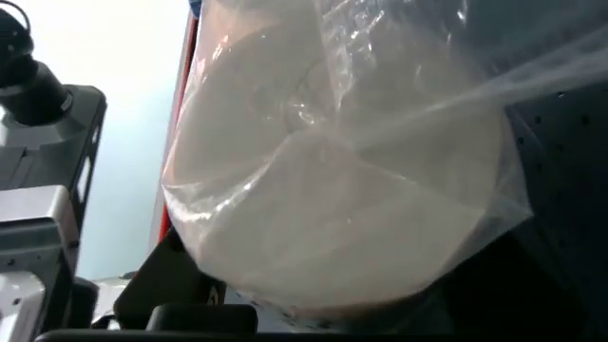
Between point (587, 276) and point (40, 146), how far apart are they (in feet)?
2.10

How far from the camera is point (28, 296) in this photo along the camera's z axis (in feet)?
1.18

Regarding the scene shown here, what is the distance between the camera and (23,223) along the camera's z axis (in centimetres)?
40.0

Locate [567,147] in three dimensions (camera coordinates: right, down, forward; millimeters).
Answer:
(170, -14, 205)

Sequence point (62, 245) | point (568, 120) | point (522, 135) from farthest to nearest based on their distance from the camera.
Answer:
1. point (62, 245)
2. point (522, 135)
3. point (568, 120)

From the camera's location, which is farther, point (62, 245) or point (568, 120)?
point (62, 245)

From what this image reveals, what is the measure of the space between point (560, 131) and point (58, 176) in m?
0.57

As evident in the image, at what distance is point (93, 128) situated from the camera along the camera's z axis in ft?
1.64

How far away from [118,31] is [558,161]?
96.0 cm

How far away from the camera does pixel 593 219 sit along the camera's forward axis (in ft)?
0.64

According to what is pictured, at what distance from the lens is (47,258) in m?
0.39

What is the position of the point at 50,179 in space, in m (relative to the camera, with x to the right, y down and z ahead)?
(-0.357, 0.014, 0.435)

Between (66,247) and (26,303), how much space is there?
7.3 centimetres

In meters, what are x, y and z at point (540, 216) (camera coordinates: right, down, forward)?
(0.174, 0.035, 0.233)

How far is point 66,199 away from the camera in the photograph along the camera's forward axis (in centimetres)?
42.0

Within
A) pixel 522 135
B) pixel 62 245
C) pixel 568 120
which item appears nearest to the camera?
pixel 568 120

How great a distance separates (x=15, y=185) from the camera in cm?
42.4

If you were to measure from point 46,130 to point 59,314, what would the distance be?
0.27 metres

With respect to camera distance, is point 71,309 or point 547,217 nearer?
point 547,217

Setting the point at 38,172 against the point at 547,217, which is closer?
the point at 547,217

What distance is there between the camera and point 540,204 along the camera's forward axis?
0.23 meters

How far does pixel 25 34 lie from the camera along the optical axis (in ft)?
1.39

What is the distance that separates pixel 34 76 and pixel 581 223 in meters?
0.63
